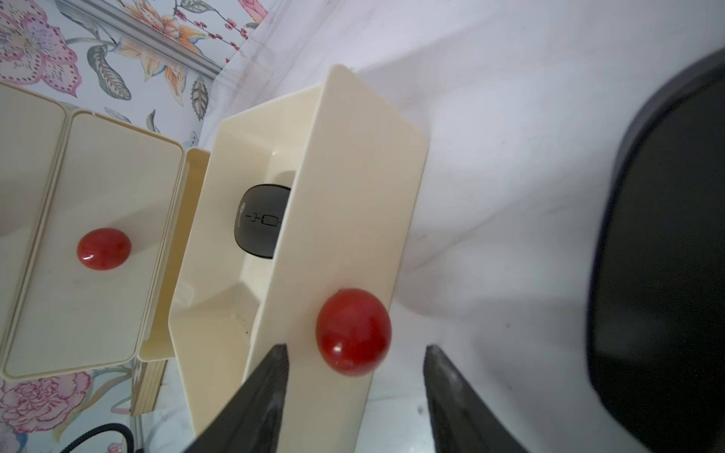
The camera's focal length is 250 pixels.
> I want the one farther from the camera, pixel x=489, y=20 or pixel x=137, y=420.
Pixel x=137, y=420.
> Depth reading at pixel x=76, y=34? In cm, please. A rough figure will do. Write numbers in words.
Fifty-one centimetres.
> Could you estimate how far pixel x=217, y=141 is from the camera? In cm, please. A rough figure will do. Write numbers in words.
Twenty-four centimetres.
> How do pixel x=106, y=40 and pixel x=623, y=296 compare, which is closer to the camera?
Pixel x=623, y=296.
